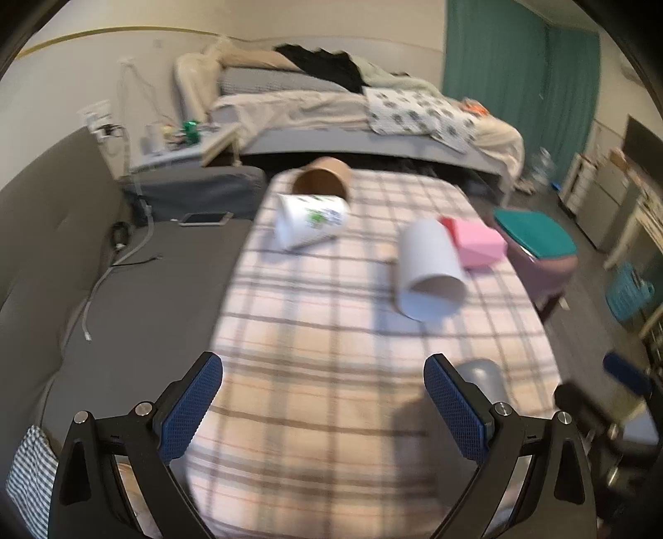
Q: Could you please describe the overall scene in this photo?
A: A gripper with dark jaws and blue pads reaches over a cloth-covered table in a lived-in room, with several cup-like objects lying on their sides. A sofa with a phone and cables on it is to the left, and a bed with rumpled bedding stands at the back. Green curtains hang in the far right corner, and a stool sits to the right of the table.
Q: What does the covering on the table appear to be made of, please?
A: Woven-looking fabric
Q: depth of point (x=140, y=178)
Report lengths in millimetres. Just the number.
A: 682
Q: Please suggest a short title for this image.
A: Robot gripper in a cluttered living space
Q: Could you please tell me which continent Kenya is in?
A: Africa
